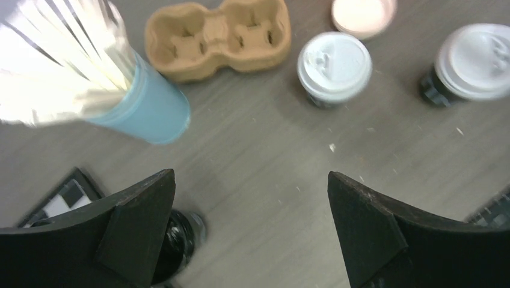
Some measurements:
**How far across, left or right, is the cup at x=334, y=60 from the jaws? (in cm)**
10 right

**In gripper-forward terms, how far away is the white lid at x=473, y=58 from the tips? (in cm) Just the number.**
18

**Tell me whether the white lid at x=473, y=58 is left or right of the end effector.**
right

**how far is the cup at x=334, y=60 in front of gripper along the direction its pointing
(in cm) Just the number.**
21

